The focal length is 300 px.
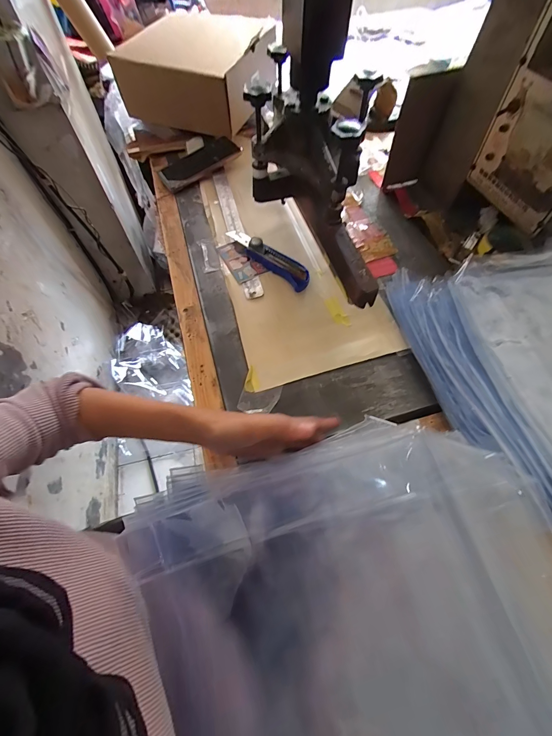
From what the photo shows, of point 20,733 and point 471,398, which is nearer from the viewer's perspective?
point 20,733

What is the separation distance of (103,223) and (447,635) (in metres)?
1.47

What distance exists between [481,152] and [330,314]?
0.32 metres

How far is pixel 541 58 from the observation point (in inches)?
13.02

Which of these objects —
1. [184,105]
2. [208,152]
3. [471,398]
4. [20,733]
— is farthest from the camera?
[184,105]

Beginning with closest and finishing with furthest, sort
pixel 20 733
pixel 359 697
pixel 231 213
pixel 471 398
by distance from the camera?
pixel 20 733 → pixel 359 697 → pixel 471 398 → pixel 231 213

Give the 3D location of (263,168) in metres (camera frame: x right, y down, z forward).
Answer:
(-0.018, -0.283, 0.428)

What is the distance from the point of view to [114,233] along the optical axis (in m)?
1.25

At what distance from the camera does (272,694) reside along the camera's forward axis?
0.24 metres

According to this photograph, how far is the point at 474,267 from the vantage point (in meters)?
0.40

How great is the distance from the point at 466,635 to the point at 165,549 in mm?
244

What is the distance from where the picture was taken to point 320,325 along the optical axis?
17.04 inches

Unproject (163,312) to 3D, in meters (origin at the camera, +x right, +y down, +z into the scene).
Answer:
(-0.550, -0.273, 1.479)

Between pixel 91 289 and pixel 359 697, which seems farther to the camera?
pixel 91 289

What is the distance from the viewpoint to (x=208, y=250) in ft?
1.66

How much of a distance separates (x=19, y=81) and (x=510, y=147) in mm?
1142

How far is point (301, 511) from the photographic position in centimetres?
27.2

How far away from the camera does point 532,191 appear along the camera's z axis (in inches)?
15.31

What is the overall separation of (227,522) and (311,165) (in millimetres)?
417

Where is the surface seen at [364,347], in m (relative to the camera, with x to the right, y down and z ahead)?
(0.120, -0.028, 0.409)

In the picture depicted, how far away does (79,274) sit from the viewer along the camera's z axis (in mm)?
1150

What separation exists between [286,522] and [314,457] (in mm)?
62

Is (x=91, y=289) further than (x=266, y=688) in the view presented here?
Yes
